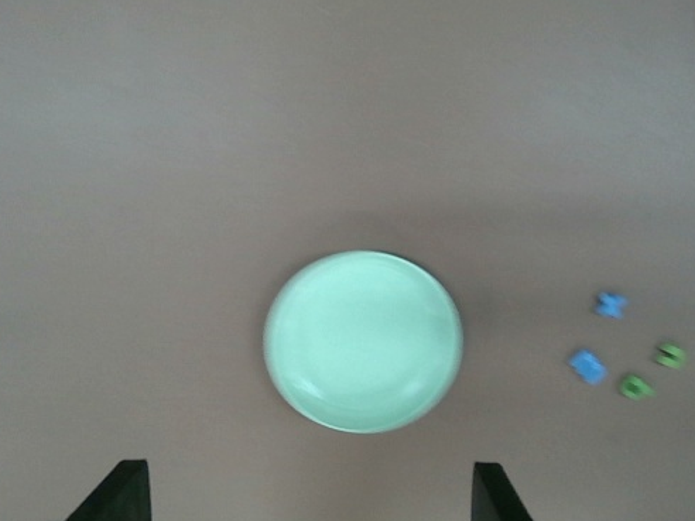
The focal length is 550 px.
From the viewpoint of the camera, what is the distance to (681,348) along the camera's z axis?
2.038 feet

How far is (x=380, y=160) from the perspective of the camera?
56.1 cm

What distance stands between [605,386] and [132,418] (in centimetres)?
53.9

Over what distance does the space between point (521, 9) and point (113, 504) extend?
0.563 m

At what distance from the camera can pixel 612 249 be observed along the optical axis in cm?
59.4

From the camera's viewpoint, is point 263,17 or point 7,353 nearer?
point 263,17

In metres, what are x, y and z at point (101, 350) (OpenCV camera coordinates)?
(-0.265, 0.097, 0.581)

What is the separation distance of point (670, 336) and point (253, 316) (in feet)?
1.543

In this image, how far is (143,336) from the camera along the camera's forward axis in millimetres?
581

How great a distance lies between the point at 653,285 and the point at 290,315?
402 mm

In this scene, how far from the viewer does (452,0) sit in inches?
21.16

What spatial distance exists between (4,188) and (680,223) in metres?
0.704

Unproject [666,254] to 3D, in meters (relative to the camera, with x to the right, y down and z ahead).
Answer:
(0.349, -0.006, 0.599)

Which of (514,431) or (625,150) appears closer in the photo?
(625,150)

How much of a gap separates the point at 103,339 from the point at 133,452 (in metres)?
0.137

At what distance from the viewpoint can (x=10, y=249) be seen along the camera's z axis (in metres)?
0.554

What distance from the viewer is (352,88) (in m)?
0.547

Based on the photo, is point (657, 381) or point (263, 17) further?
point (657, 381)

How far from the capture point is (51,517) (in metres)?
0.614

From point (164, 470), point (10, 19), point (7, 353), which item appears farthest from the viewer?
point (164, 470)

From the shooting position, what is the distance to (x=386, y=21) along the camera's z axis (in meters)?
0.537

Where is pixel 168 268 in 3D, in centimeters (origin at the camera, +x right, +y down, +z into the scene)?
(-18.6, 0.9, 56.8)

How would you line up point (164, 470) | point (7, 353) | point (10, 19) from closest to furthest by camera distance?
point (10, 19)
point (7, 353)
point (164, 470)
